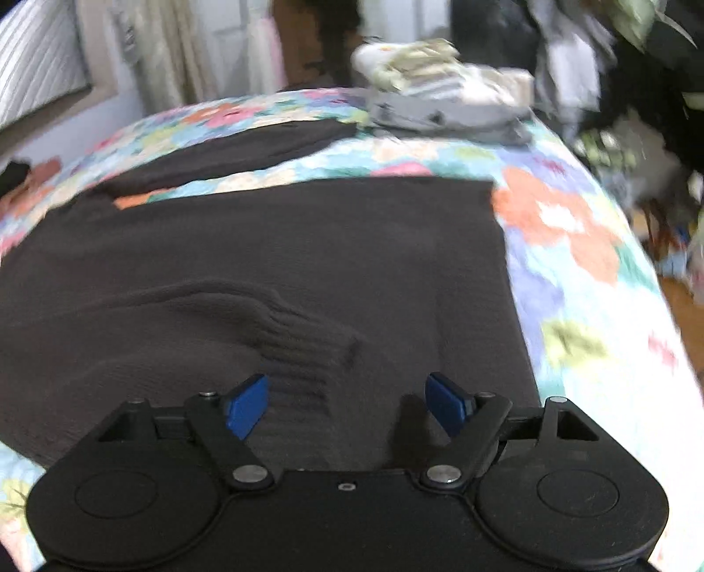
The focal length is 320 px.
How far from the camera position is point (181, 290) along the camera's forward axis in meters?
0.234

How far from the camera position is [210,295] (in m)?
0.222

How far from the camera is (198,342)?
20.2 cm

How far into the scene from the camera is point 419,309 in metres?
0.209

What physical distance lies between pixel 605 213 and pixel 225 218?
444mm

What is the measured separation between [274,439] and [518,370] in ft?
0.460

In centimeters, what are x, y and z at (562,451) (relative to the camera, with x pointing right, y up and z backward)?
(4.8, -3.2, -5.6)

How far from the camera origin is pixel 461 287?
0.708ft

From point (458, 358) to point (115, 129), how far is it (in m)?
1.824

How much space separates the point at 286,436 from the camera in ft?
0.515

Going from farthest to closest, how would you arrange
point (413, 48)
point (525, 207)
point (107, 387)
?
point (413, 48) → point (525, 207) → point (107, 387)

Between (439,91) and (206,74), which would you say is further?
(206,74)

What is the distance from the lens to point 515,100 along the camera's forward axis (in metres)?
0.528

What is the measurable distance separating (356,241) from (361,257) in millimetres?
21

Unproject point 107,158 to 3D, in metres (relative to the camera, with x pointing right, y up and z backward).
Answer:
(-0.641, 0.395, -0.642)

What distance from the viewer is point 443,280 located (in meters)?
0.222

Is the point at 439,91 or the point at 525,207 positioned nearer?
the point at 525,207

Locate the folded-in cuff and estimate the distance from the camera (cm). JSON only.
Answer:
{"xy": [308, 348], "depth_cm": 19.0}
